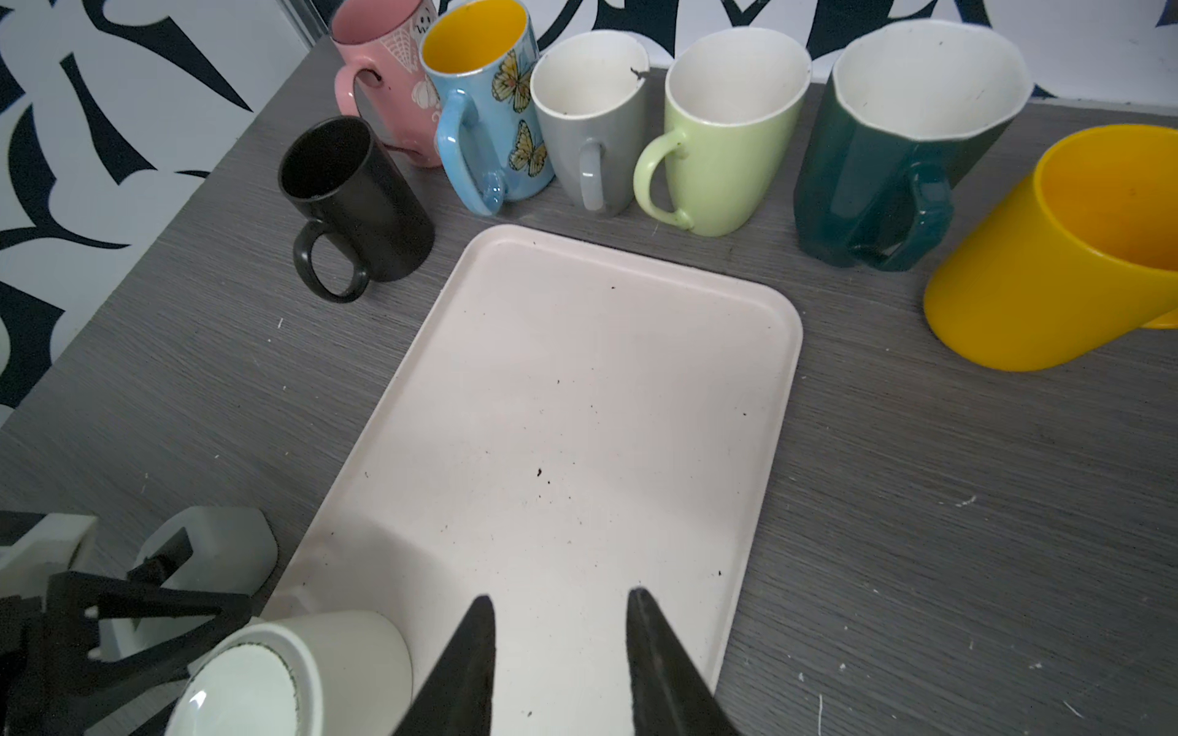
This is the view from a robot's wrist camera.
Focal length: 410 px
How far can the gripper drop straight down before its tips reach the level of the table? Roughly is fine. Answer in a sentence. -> The drop is 17 cm.
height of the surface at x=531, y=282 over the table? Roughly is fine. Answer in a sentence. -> It's 0 cm up.
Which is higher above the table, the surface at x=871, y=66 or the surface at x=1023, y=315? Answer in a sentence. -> The surface at x=871, y=66 is higher.
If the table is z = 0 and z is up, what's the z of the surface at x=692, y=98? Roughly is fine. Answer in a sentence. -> Its height is 8 cm.
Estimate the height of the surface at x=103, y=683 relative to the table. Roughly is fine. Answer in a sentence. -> Its height is 11 cm.
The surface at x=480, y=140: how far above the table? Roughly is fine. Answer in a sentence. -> Its height is 7 cm.
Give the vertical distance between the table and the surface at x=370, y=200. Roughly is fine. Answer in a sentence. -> Its height is 8 cm.
